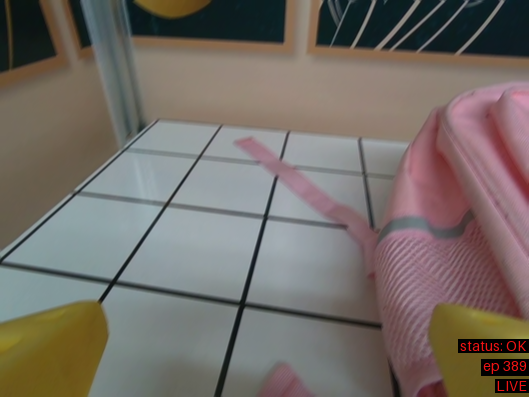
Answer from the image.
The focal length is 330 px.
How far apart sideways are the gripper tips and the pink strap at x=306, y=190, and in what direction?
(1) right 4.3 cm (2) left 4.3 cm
(1) right 4.3 cm
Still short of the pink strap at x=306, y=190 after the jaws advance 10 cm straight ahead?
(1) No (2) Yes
(2) Yes
